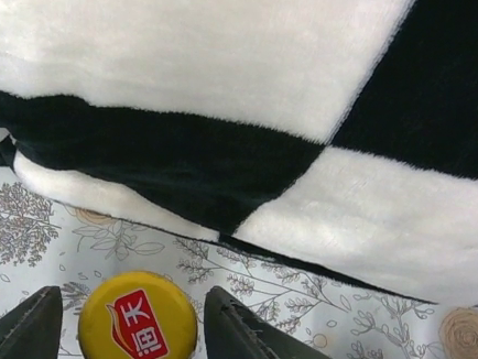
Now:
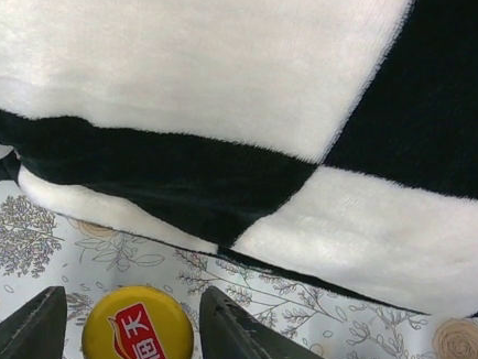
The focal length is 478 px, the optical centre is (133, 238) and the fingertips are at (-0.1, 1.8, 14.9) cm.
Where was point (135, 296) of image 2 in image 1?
[135, 282]
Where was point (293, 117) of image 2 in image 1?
[300, 94]
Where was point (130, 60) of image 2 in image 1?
[128, 32]
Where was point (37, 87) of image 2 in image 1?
[31, 63]
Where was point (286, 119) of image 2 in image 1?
[293, 96]
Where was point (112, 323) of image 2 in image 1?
[111, 310]
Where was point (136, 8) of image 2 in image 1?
out of view
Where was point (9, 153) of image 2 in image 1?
[4, 138]
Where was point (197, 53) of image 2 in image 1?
[199, 24]
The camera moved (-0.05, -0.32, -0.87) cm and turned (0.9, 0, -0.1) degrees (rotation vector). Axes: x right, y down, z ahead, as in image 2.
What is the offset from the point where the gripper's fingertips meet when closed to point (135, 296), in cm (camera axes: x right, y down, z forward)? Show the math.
In image 1: (135, 282)
Lens distortion: small
Without the rotation = (135, 282) rotated by (-0.9, 0, 0.1) degrees = (135, 290)
Disparity in y = 290 − 296 = -6 px, too small to triangulate
Estimated depth ≈ 14.1 cm
Right of the camera = (x − centre x) × depth ÷ focal length = (135 − 133) × 14.1 ÷ 478 = 0.1 cm
Down from the camera = (y − centre y) × depth ÷ focal length = (296 − 238) × 14.1 ÷ 478 = 1.7 cm
From the fingertips = (right, down, depth) − fingertips = (0.1, 1.7, 14.1) − (-0.1, 1.8, 14.9) = (0.2, -0.1, -0.8) cm
Is that point where the fingertips would close? yes
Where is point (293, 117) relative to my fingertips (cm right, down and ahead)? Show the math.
In image 1: (300, 94)
Lens distortion: small
Without the rotation = (300, 94) rotated by (-0.9, 0, 0.1) degrees = (299, 102)
Disparity in y = 102 − 117 = -15 px
Pixels from centre = 102 − 238 = -136 px
Depth = (focal length × move down − pixels from centre × move ahead) ÷ disparity = (478 × (-0.32) − (-136) × (-0.87)) ÷ (-15) = (-152.96 − 118.32) ÷ (-15) = -271.28 ÷ (-15) = 18.1 cm
Right of the camera = (x − centre x) × depth ÷ focal length = (293 − 133) × 18.1 ÷ 478 = 6.1 cm
Down from the camera = (y − centre y) × depth ÷ focal length = (117 − 238) × 18.1 ÷ 478 = -4.6 cm
From the fingertips = (right, down, depth) − fingertips = (6.1, -4.6, 18.1) − (-0.1, 1.8, 14.9) = (6.2, -6.4, 3.2) cm
Is that point where the fingertips would close? no
